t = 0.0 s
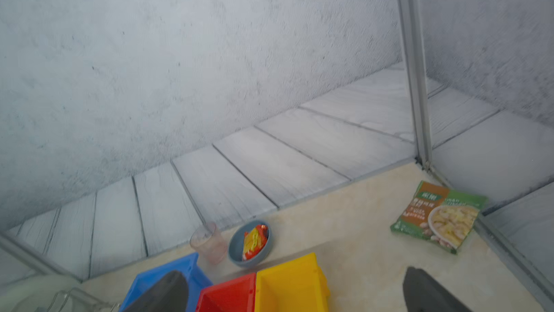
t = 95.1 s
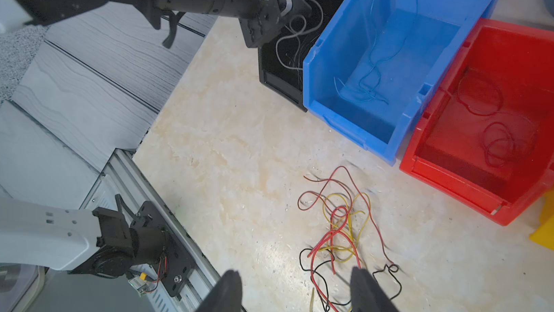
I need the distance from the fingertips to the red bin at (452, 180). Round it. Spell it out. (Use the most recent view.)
twenty-five centimetres

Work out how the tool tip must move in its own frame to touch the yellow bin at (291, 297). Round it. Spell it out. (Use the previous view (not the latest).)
left by one centimetre, then down by thirty-six centimetres, then forward by twenty-one centimetres

